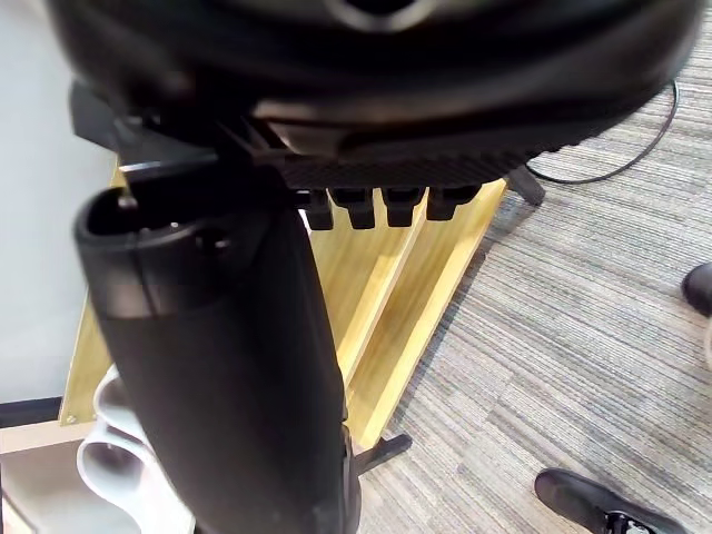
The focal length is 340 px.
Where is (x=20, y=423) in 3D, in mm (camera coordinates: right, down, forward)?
(-422, 185, 395)

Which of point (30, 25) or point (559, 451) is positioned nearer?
point (30, 25)

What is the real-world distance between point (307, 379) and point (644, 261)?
59.8 cm

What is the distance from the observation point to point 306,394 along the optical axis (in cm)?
6.1

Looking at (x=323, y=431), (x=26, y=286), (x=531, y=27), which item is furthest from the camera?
(x=26, y=286)

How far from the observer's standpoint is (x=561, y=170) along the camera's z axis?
565 millimetres

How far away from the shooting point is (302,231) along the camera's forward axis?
0.200ft

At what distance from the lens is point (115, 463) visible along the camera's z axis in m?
0.36

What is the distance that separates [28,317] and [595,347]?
744mm

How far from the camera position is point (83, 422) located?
1.414 ft

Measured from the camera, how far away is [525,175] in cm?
50.9

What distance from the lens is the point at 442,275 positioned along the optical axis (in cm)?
56.6

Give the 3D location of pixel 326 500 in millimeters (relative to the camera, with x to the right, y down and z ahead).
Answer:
(-8, 47, 69)

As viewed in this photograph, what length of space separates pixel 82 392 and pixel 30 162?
0.28 metres

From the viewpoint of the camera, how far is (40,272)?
356mm

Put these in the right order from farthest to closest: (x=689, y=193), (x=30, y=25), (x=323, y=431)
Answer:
(x=689, y=193) > (x=30, y=25) > (x=323, y=431)

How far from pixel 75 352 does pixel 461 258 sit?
54.2 cm

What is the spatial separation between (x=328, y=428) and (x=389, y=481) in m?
0.75

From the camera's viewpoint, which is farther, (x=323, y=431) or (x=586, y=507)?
(x=586, y=507)

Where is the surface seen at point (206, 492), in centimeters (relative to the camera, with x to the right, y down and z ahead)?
(-2.8, 3.8, 5.8)

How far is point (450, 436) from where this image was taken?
2.078 feet

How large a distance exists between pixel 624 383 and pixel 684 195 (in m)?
0.28

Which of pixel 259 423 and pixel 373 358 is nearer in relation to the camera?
pixel 259 423
